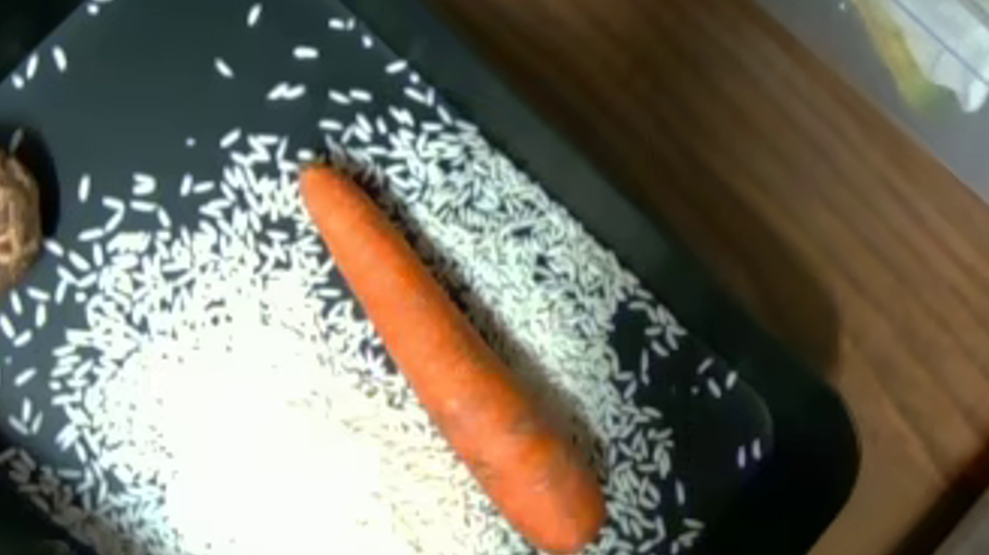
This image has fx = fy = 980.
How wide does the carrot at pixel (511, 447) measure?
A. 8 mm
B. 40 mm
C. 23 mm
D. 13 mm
C
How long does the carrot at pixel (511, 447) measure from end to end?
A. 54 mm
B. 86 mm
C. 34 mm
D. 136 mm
D
